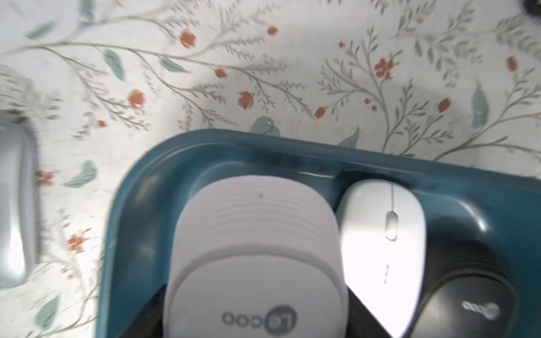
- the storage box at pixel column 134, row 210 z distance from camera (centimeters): 10.1
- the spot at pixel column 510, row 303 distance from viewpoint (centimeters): 14.7
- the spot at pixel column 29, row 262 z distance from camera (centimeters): 14.9
